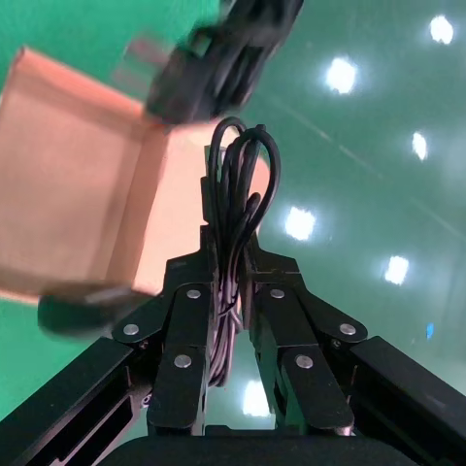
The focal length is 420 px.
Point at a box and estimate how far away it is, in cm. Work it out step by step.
Position in the image: (82, 211)
Edge pixels: (60, 296), (122, 94)
Size in pixels = √((122 − 60)² + (296 − 94)²) = 211 px
Real size ≈ 22.9 cm
Depth = focal length × real size / size in pixels = 420 × 22.9 / 211 = 45.6 cm
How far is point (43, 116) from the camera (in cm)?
43.7
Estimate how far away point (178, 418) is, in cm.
7.4
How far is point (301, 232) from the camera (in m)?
0.678
